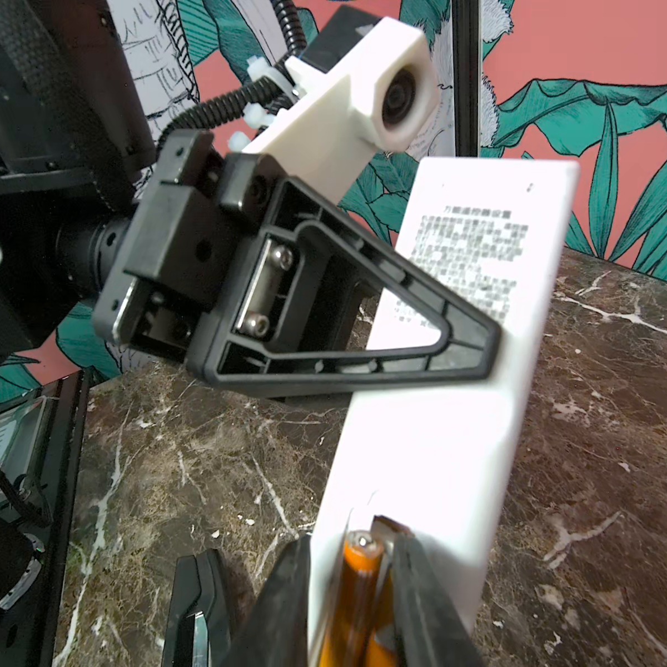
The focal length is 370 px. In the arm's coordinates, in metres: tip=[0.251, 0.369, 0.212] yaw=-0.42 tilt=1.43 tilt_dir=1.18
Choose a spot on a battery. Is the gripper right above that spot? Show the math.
Battery: pixel (354, 582)
Where the gripper would land: (347, 566)
Gap right in the picture ≈ 0.001 m
Gap up in the picture ≈ -0.003 m
Picture right, in the arm's axes = (cos(yaw), sin(yaw)) = (cos(-0.42), sin(-0.42)) = (0.913, -0.408)
Picture up, in the arm's axes = (-sin(yaw), cos(yaw)) = (0.408, 0.913)
Move = gap right · picture right + gap up · picture up = 0.001 · (0.913, -0.408) + (-0.003) · (0.408, 0.913) = (0.000, -0.003) m
New position = tip + move = (0.251, 0.369) + (0.000, -0.003) = (0.251, 0.366) m
Length of the move = √(0.000² + (-0.003)²) = 0.003 m
Lined up (within 0.02 m)? 0.003 < 0.02, so yes
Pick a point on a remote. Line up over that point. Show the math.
Remote: pixel (443, 415)
Where the gripper would land: (347, 566)
Gap right in the picture ≈ 0.030 m
Gap up in the picture ≈ 0.026 m
Picture right, in the arm's axes = (cos(yaw), sin(yaw)) = (cos(-0.42), sin(-0.42)) = (0.913, -0.408)
Picture up, in the arm's axes = (-sin(yaw), cos(yaw)) = (0.408, 0.913)
Move = gap right · picture right + gap up · picture up = 0.030 · (0.913, -0.408) + 0.026 · (0.408, 0.913) = (0.038, 0.011) m
New position = tip + move = (0.251, 0.369) + (0.038, 0.011) = (0.289, 0.380) m
Length of the move = √(0.038² + 0.011²) = 0.040 m
Lined up already (within 0.02 m)? 0.040 ≥ 0.02, so no
